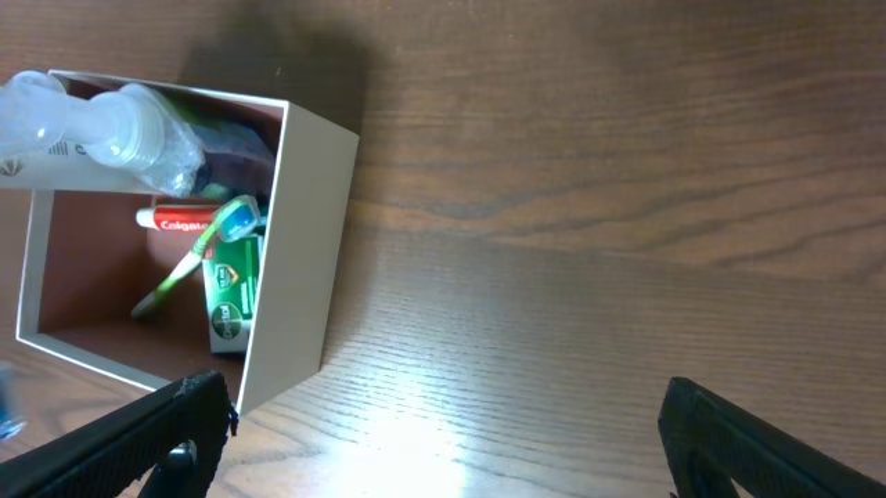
find the forward offset of the toothbrush from the fingertips along the gripper's pointing direction
Use inches.
8.6

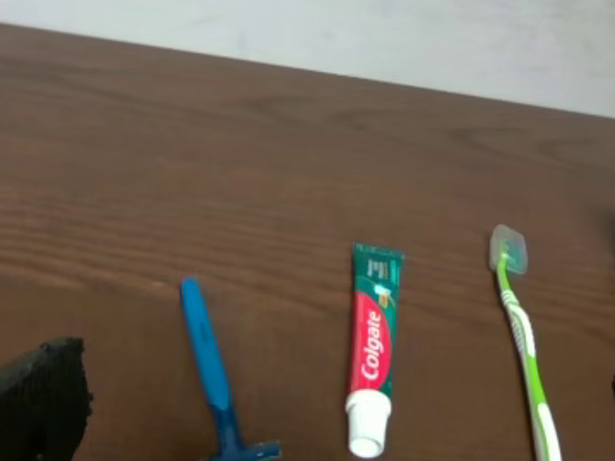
find the forward offset of the red-and-teal toothpaste tube from the fingertips along the gripper's pointing direction
Use inches.
8.6

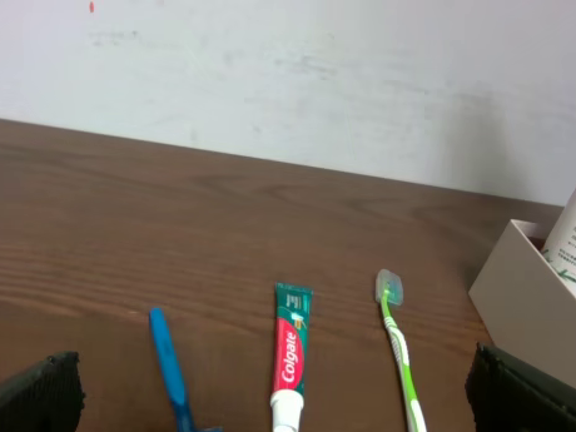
find the forward offset of the blue plastic razor from the fingertips along the gripper's pointing direction
Use inches.
5.0

